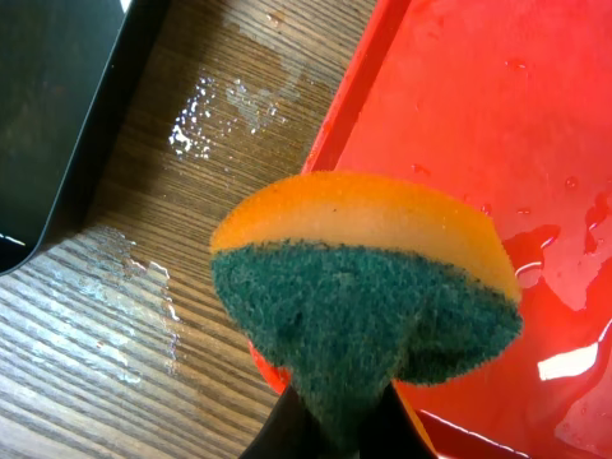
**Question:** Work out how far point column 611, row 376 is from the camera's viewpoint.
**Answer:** 209 mm

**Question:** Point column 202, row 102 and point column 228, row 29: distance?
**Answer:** 35 mm

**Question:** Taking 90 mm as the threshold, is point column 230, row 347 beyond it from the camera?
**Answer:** Yep

